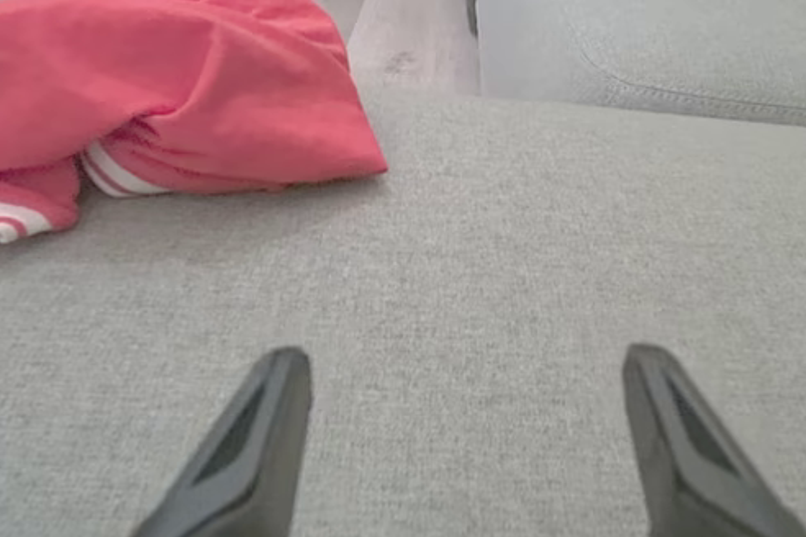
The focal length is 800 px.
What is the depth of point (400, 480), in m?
0.190
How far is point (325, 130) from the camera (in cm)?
28.6
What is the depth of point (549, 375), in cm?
22.4
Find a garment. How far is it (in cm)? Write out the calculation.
Location: (167, 77)
Edge pixels: (5, 1), (47, 230)
Apparent span = √((47 − 5)² + (230 − 1)²) = 233 px
Physical span ≈ 7.0 cm
Depth = focal length × physical span / apparent span = 800 × 7.0 / 233 = 24.0 cm
